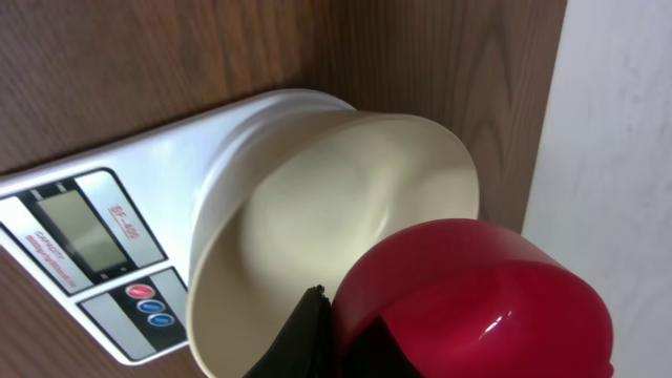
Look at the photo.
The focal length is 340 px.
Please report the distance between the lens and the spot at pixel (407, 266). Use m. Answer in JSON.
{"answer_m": 0.075}
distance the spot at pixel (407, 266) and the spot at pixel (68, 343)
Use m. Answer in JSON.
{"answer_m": 0.252}
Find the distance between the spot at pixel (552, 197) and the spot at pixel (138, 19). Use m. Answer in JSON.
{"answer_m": 0.458}
